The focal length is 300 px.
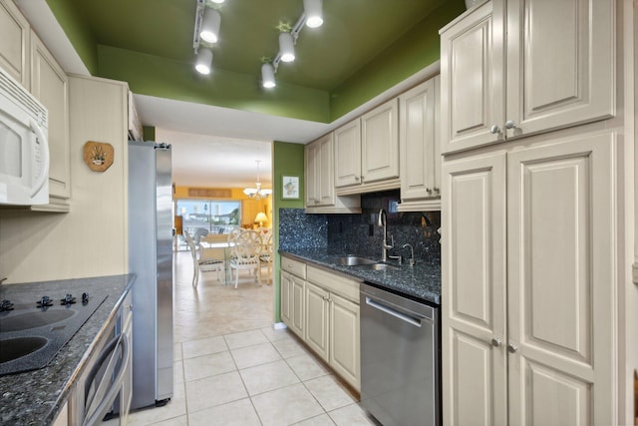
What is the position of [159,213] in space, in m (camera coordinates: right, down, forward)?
(-1.09, 0.01, 2.03)

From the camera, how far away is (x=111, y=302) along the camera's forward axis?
1414mm

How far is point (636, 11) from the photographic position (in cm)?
88

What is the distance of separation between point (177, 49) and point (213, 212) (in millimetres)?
10063

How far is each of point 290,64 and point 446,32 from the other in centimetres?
128

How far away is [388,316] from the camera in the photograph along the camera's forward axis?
5.56 feet

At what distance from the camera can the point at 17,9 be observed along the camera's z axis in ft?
3.99

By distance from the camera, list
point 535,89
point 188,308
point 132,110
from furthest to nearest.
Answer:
1. point 188,308
2. point 132,110
3. point 535,89

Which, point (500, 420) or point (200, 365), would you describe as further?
point (200, 365)

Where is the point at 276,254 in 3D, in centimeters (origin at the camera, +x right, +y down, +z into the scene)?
(-49, 48, 343)

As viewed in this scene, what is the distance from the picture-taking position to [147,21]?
1.81 metres

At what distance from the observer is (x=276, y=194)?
3.42 m

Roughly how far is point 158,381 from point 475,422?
195 centimetres

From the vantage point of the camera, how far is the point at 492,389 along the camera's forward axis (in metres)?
1.18

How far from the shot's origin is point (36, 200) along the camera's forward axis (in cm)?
112

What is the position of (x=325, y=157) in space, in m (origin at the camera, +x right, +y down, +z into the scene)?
(0.07, -0.59, 3.12)

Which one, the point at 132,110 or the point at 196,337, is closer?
the point at 132,110

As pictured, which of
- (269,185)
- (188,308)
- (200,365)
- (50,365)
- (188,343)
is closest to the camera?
(50,365)

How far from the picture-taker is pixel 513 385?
111 cm

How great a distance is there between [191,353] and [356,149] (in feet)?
8.04

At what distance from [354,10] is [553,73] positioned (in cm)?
118

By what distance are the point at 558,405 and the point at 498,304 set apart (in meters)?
0.34

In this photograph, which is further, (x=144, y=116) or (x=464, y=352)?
(x=144, y=116)
